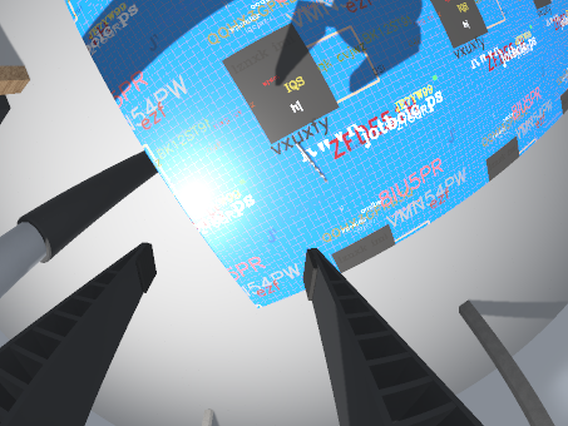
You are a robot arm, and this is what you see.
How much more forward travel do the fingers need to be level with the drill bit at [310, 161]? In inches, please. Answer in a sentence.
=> Ignoring sideways offset, the drill bit at [310, 161] is ahead of the fingertips along the tool axis by 7.2 in.
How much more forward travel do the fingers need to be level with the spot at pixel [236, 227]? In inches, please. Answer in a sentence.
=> Ignoring sideways offset, the spot at pixel [236, 227] is ahead of the fingertips along the tool axis by 7.6 in.
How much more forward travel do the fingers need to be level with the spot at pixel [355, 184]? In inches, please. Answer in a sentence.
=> Ignoring sideways offset, the spot at pixel [355, 184] is ahead of the fingertips along the tool axis by 7.3 in.
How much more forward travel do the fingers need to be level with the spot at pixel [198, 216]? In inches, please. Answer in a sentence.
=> Ignoring sideways offset, the spot at pixel [198, 216] is ahead of the fingertips along the tool axis by 7.7 in.
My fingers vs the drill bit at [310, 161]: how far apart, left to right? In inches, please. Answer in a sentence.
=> The horizontal offset in the image from the tool tip to the drill bit at [310, 161] is 2.9 in right.
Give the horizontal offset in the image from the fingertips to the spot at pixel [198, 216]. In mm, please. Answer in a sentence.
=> In the left-right direction, the spot at pixel [198, 216] is displaced from the claw by 56 mm left.
